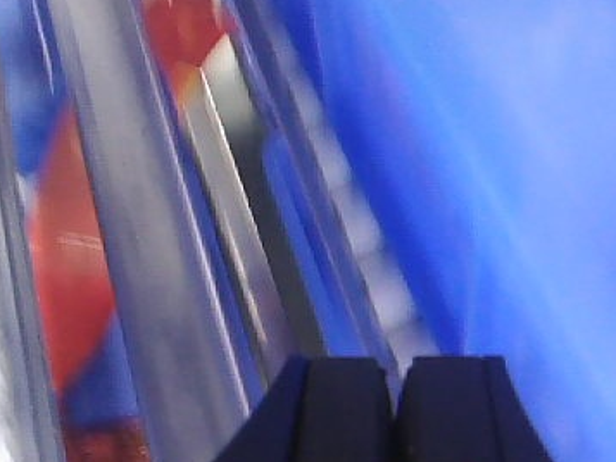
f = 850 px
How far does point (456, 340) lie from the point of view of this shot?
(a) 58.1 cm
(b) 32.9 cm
b
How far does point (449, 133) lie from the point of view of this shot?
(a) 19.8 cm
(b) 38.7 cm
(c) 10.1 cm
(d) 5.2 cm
a
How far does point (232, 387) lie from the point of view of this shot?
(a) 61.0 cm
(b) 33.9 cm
b
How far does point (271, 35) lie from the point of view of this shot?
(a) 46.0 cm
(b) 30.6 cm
a
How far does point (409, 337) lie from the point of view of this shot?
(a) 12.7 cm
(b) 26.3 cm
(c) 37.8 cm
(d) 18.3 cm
c
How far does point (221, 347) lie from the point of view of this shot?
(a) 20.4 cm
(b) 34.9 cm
b
